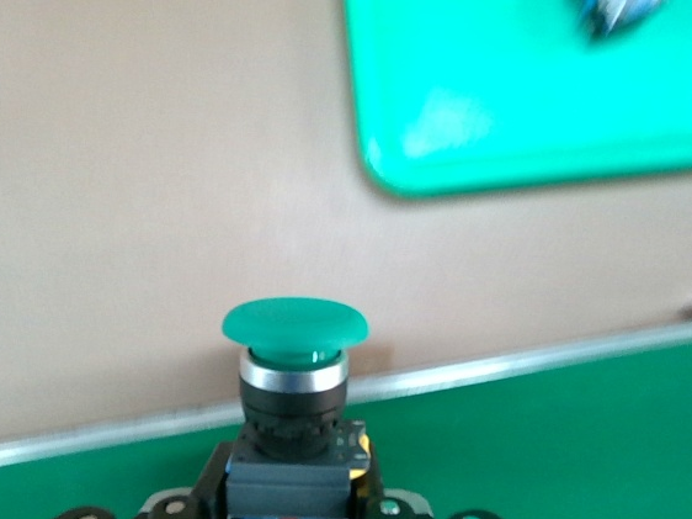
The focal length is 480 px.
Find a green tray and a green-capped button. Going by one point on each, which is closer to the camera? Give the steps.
Green tray: at (483, 93), depth ~ 27.3 cm
Green-capped button: at (292, 333), depth ~ 12.3 cm
Comparison: 12.3 < 27.3
Closer: green-capped button
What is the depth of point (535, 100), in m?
0.273
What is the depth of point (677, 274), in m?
0.278
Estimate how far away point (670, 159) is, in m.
0.252
